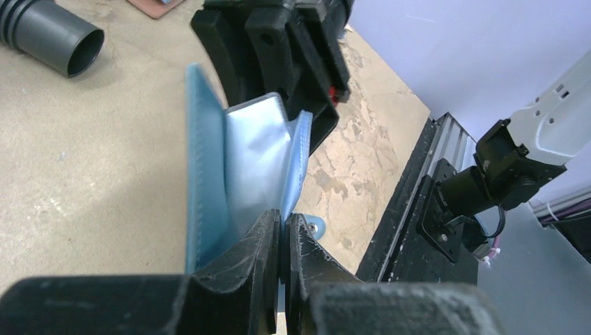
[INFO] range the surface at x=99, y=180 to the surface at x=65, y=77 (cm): 9.5
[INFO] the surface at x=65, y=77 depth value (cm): 23.8
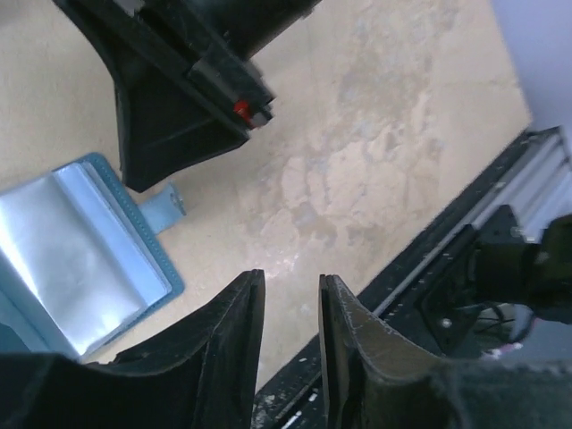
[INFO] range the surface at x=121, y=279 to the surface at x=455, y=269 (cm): 31.7
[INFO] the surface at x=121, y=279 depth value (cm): 24.0
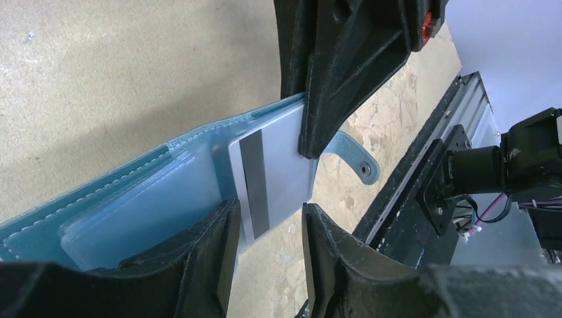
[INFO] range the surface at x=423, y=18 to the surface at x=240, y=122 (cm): 10.1
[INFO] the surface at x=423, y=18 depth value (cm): 13.7
